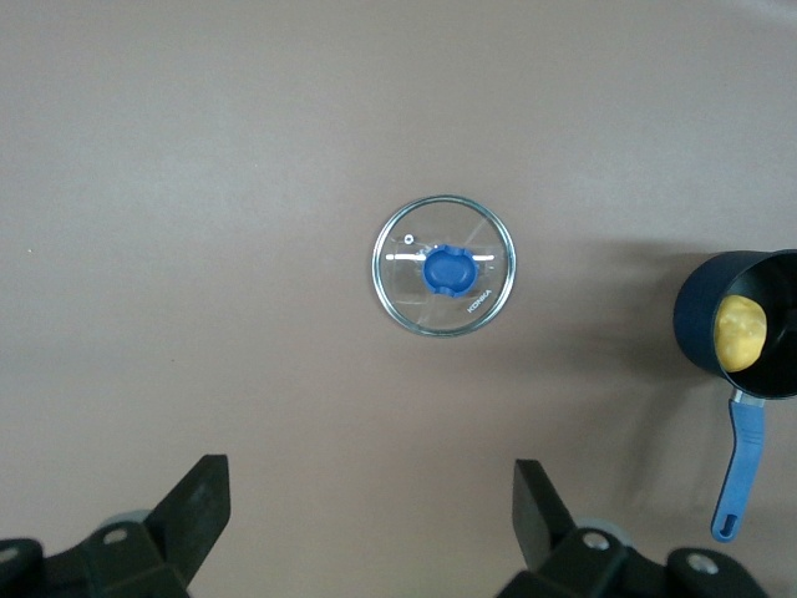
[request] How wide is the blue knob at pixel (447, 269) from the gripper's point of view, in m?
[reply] Close to 0.062 meters.
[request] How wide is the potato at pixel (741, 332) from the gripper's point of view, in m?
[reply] Close to 0.059 meters.
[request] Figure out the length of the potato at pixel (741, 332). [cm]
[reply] 8.9 centimeters end to end.
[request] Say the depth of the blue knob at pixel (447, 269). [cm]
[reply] That's 53.2 centimeters.
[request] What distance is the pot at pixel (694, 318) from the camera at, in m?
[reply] About 0.566 meters from the camera.
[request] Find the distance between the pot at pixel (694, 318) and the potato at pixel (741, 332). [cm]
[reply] About 5.1 centimeters apart.
